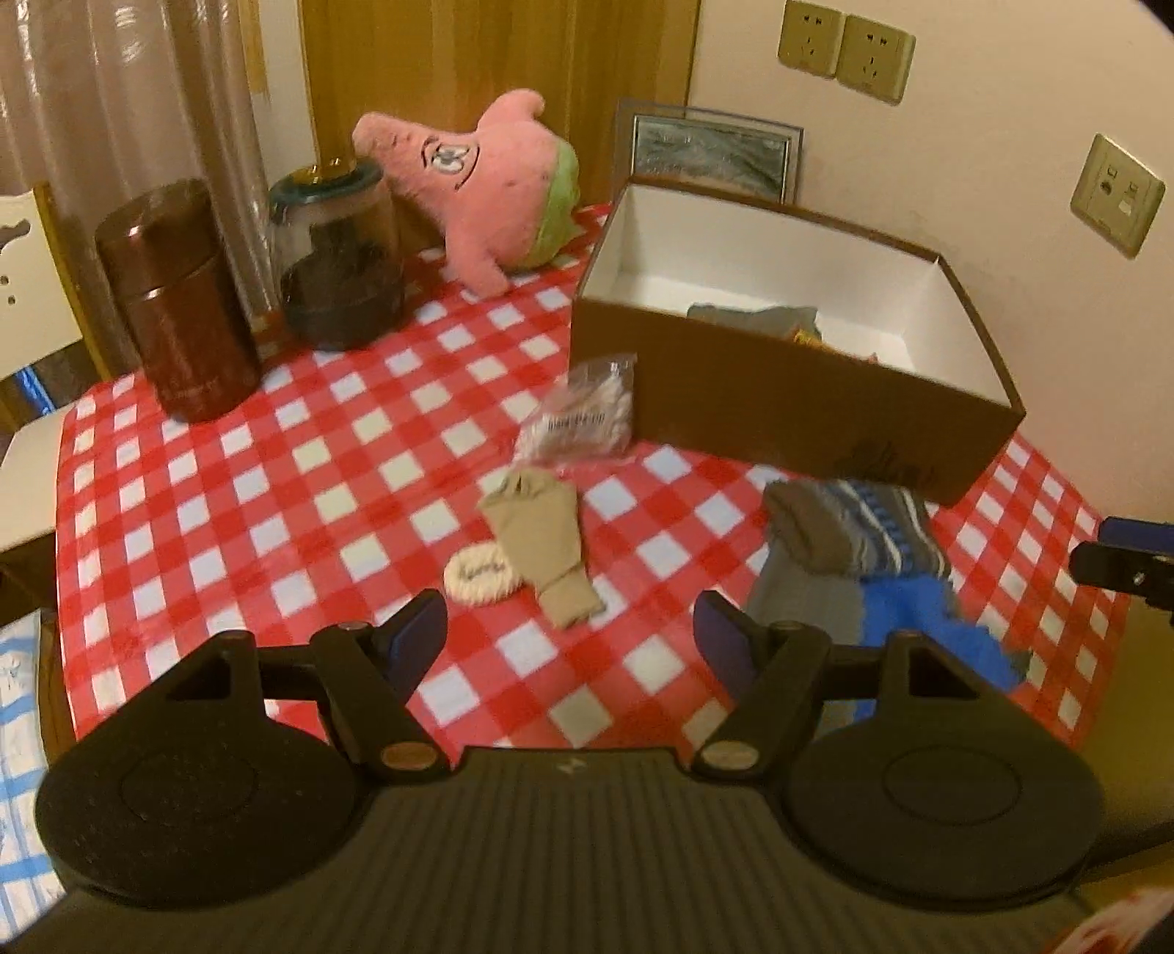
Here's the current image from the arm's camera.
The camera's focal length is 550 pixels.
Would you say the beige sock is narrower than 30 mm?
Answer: No.
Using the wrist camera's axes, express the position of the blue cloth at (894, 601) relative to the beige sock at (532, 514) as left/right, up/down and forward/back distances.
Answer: 232 mm right, 57 mm down and 35 mm back.
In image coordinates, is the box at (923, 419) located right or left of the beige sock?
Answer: Right.
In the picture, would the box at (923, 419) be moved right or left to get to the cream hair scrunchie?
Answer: Left.
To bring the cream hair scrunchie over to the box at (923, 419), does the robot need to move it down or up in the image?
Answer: Up.
